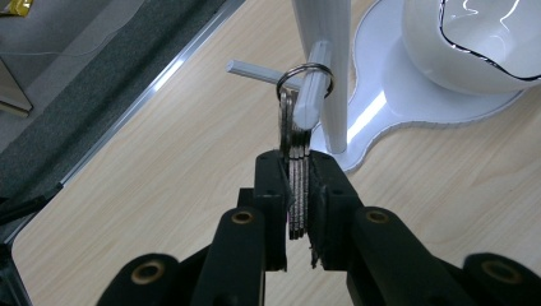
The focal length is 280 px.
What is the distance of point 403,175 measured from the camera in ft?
0.87

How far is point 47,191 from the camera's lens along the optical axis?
3.649 ft

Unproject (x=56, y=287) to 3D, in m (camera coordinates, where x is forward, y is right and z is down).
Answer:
(0.329, -0.256, 0.161)

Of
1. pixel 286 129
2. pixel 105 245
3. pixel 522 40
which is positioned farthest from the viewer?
pixel 105 245

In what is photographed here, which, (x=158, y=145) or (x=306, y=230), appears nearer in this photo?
(x=306, y=230)

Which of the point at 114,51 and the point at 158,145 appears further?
the point at 114,51

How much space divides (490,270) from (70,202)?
0.43 metres

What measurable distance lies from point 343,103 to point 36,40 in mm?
1724

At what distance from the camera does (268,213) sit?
0.08 meters

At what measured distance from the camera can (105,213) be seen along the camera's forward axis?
1.110ft

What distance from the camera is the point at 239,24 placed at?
35.6 cm

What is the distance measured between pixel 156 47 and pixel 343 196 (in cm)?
126.6

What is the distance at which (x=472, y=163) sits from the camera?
0.834ft

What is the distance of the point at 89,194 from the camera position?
13.83 inches

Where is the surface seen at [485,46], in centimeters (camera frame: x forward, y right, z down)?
(25.4, 19.9, -9.9)

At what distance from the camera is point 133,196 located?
334 mm

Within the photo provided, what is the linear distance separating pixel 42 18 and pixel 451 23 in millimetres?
1775

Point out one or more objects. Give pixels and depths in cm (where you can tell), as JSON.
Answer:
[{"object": "key ring", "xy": [304, 79]}, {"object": "white peg", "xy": [309, 96], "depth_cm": 7.1}]
